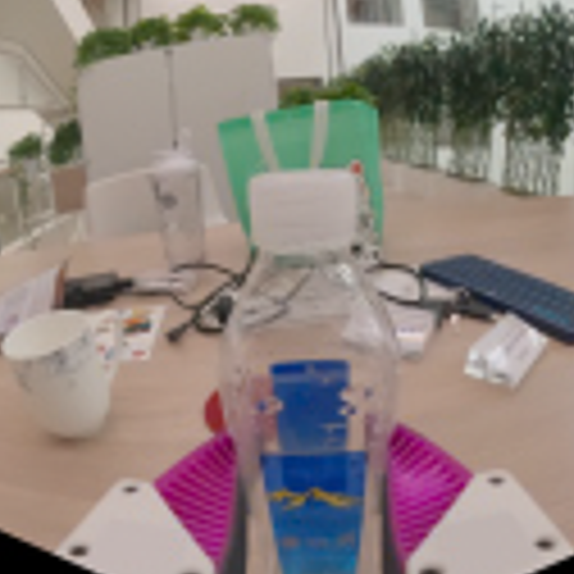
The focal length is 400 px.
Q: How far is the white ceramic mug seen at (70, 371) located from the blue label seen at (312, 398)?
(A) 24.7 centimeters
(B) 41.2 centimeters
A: (A)
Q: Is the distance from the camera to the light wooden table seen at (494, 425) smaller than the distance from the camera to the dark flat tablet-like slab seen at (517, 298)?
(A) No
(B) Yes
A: (B)
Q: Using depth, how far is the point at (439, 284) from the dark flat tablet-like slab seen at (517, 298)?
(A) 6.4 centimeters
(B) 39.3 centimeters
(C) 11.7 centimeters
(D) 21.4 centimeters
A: (C)
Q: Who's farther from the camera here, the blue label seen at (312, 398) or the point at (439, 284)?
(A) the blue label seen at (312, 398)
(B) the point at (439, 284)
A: (B)
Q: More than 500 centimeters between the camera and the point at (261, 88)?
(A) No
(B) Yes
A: (A)
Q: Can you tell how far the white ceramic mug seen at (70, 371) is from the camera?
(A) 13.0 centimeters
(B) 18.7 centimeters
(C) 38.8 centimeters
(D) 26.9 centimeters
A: (D)
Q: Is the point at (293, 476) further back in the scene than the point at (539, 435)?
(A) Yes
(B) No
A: (B)
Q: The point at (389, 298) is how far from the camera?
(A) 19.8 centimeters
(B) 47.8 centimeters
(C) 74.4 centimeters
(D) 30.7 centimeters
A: (B)
